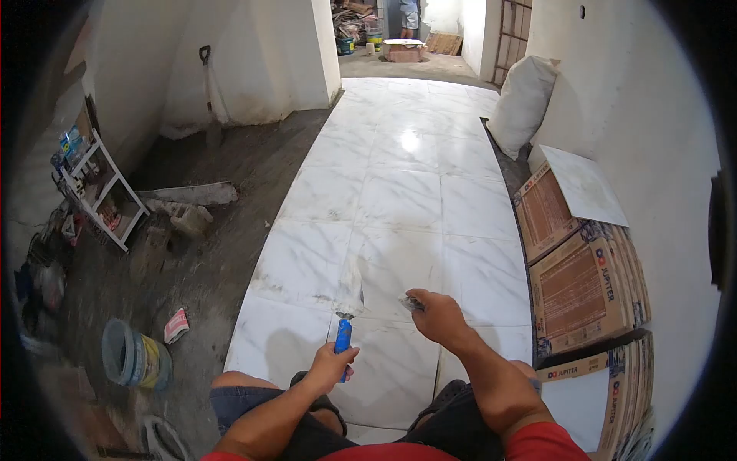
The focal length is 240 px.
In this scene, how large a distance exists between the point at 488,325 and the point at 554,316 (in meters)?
0.277

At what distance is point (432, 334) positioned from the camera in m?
0.373

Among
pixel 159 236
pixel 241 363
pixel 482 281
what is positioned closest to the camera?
pixel 241 363

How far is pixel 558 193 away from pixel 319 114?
66.79 inches

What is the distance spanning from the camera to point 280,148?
147.7 centimetres

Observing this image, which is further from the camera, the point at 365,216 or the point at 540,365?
the point at 365,216

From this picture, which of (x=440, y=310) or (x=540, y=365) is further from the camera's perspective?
(x=540, y=365)

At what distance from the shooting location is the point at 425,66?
2.398 m

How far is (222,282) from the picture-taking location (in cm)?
96.2

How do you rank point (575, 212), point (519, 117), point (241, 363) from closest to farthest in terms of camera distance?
point (575, 212)
point (241, 363)
point (519, 117)

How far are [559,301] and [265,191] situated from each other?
4.954 feet

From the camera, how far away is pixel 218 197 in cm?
116.7

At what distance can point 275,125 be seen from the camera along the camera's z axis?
1.694 m

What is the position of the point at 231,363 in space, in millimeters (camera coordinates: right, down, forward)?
(-533, 520, 715)

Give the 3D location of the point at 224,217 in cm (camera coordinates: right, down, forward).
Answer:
(-79.5, -7.6, 116.1)

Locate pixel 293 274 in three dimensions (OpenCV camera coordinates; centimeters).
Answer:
(-29.8, 17.8, 93.5)

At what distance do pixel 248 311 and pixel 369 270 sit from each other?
1.769 ft

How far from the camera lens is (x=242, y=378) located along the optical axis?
14.09 inches

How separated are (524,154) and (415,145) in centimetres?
81.7

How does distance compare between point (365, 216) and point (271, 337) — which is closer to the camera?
point (271, 337)

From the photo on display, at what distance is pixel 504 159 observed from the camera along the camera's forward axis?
1.308m

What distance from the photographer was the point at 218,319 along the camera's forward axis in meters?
0.852

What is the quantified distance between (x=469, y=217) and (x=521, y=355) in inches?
25.95
